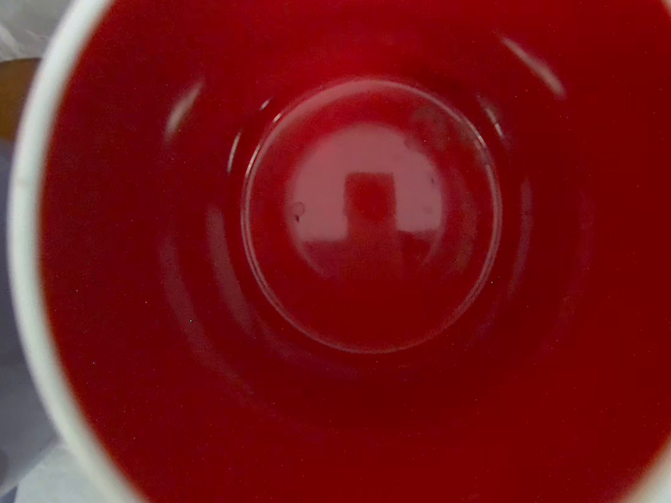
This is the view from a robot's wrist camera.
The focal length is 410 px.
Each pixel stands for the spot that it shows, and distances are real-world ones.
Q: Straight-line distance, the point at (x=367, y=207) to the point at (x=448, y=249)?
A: 0.026 metres
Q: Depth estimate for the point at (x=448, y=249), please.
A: 0.120 metres
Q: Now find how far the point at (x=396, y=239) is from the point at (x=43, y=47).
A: 0.134 metres
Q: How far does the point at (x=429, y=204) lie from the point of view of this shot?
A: 0.119 metres
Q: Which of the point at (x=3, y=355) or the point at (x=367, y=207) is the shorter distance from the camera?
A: the point at (x=3, y=355)
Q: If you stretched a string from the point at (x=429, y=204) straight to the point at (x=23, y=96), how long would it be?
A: 0.129 metres
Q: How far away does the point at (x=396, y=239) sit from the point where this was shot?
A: 0.121 metres
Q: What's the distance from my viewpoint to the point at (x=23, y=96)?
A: 0.129 metres
